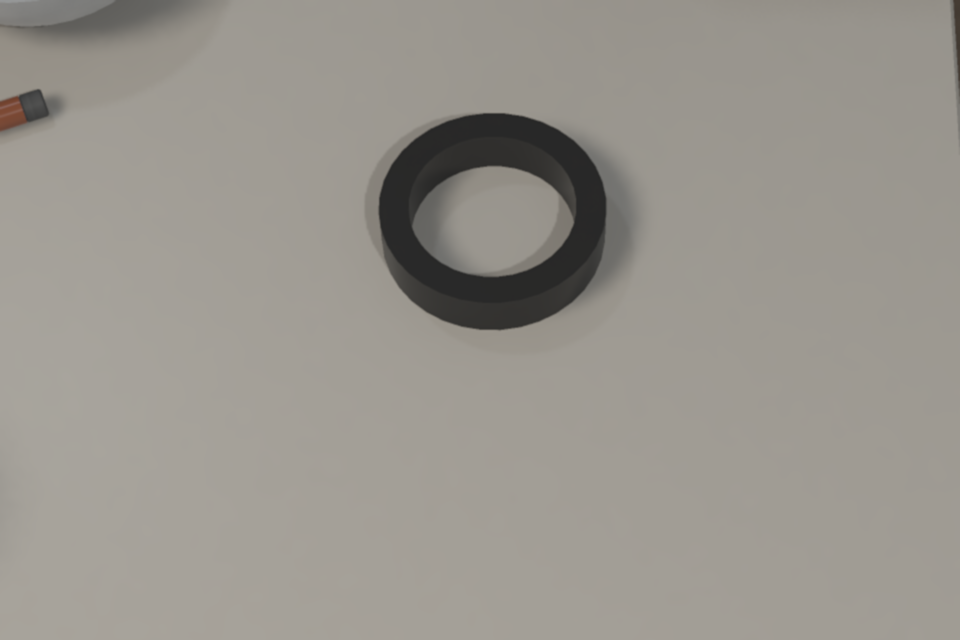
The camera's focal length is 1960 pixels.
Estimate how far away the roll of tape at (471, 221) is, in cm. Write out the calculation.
True size: about 10.2 cm
Opposite edges: (379, 221), (605, 221)
Size in the image = 605 - 379 = 226 px
Distance from the camera = focal length * true size / size in the image = 1960 * 10.2 / 226 = 88.5 cm
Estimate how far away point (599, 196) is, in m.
0.888
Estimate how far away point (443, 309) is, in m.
0.876
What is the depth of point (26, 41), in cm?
97.2
